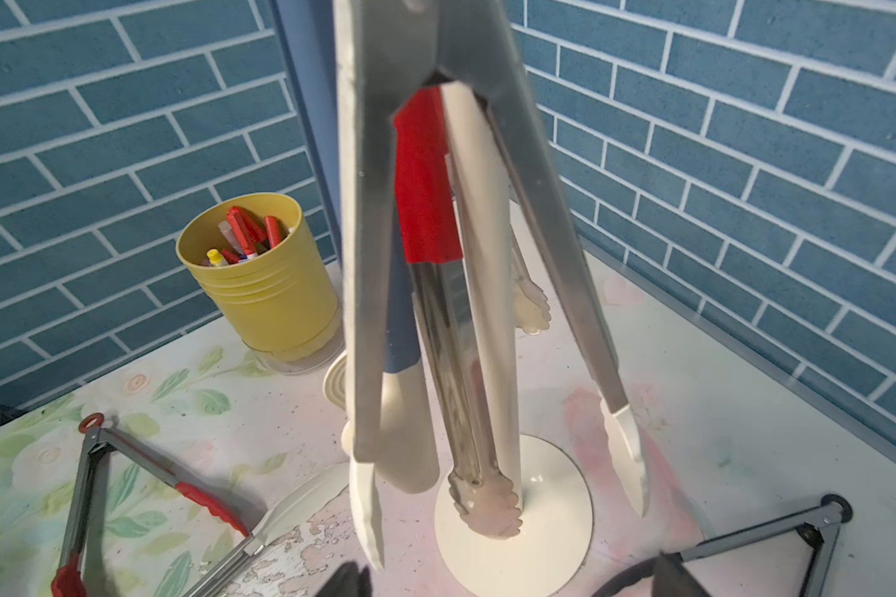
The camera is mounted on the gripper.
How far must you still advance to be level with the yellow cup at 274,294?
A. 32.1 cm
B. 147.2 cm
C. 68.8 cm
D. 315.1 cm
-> A.
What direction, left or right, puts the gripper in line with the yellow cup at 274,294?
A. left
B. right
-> A.
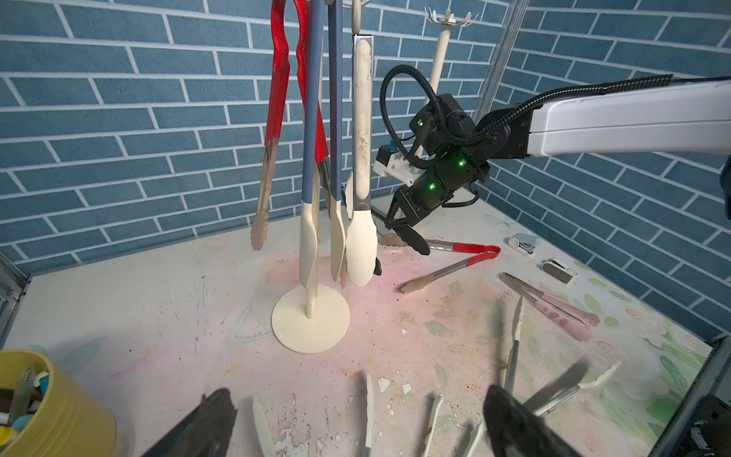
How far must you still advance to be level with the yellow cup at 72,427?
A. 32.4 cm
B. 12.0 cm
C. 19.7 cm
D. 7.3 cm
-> D.
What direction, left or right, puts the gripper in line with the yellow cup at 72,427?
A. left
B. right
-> A.
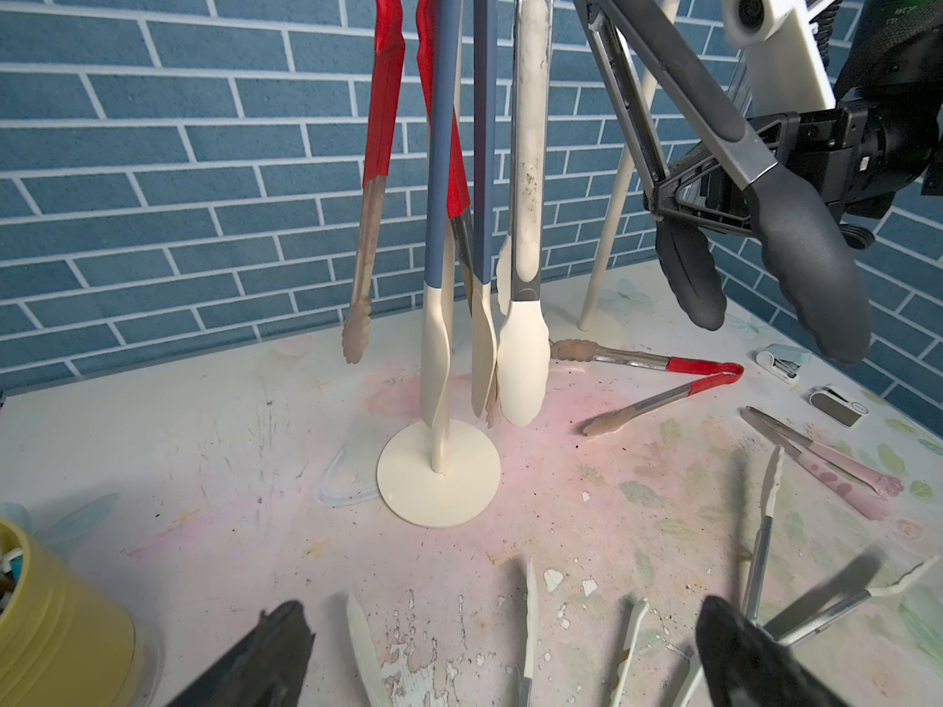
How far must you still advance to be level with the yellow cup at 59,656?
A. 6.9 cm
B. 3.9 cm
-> A.
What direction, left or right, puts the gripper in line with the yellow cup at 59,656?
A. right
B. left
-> B.
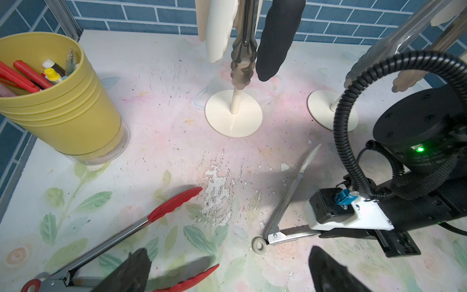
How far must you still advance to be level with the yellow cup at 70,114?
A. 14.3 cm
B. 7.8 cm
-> A.
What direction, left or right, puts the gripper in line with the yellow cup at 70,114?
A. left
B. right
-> A.
